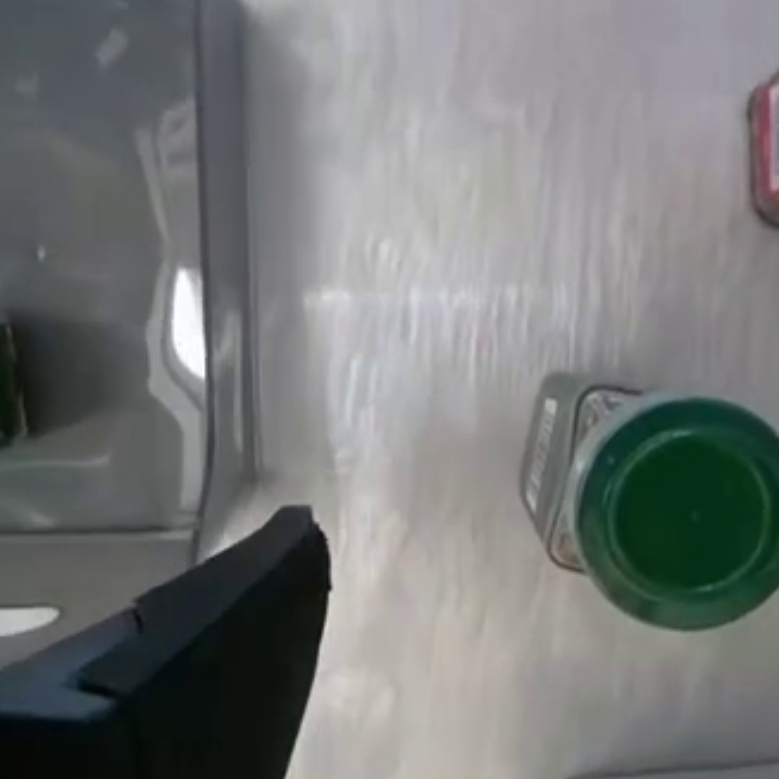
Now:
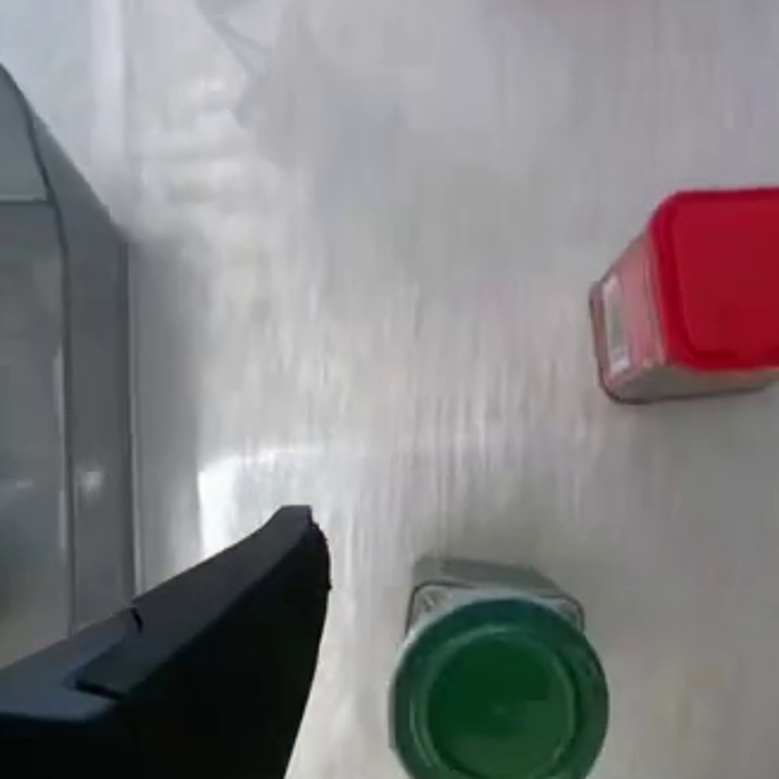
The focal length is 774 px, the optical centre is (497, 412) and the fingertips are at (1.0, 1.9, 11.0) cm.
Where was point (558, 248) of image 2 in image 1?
[711, 56]
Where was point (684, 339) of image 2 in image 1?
out of view
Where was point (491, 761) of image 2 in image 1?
[682, 564]
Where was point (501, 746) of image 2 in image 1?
[695, 553]
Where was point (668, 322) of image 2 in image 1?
out of view
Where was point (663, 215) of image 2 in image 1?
out of view
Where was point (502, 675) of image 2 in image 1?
[695, 480]
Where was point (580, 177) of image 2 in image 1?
out of view
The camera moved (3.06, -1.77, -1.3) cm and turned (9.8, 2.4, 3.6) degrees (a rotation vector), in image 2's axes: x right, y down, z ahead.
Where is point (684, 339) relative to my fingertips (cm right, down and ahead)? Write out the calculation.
Same point in image 1: out of view, so can't triangulate
Depth by eye ~ 19.1 cm
Right of the camera = (x - centre x) * depth / focal length = (684 - 497) * 19.1 / 774 = 4.6 cm
Down from the camera = (y - centre y) * depth / focal length = (339 - 412) * 19.1 / 774 = -1.8 cm
From the fingertips = (right, down, depth) - fingertips = (4.6, -1.8, 19.1) - (1.0, 1.9, 11.0) = (3.6, -3.7, 8.1) cm
Between the fingers? no
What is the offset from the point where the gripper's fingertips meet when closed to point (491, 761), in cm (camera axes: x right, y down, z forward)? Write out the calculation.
Same point in image 1: (682, 564)
Lens distortion: small
Without the rotation = (682, 564) rotated by (-9.8, -2.4, -3.6) degrees = (670, 694)
Disparity in x = 670 - 491 = 179 px
Pixels from centre = 670 - 497 = 173 px
Depth = (focal length * move right - pixels from centre * move ahead) / disparity = (774 * 3.06 - 173 * (-1.3)) / 179 = (2368.44 - (-224.9)) / 179 = 2593.34 / 179 = 14.5 cm
Right of the camera = (x - centre x) * depth / focal length = (491 - 497) * 14.5 / 774 = -0.1 cm
Down from the camera = (y - centre y) * depth / focal length = (761 - 412) * 14.5 / 774 = 6.5 cm
From the fingertips = (right, down, depth) - fingertips = (-0.1, 6.5, 14.5) - (1.0, 1.9, 11.0) = (-1.1, 4.6, 3.5) cm
Between the fingers? no
